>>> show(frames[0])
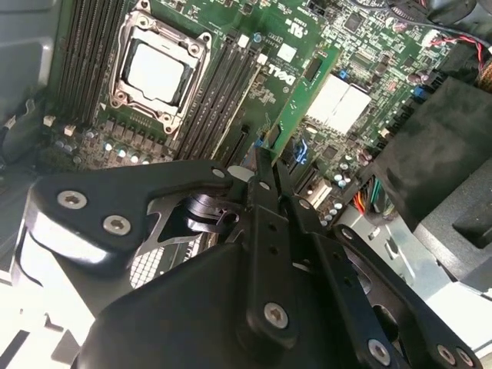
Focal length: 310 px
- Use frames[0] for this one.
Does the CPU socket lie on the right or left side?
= left
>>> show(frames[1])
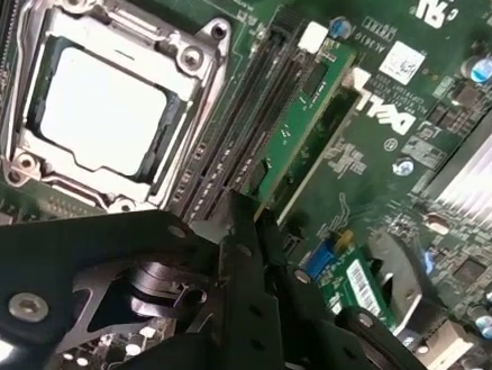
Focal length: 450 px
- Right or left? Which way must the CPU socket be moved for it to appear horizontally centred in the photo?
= right
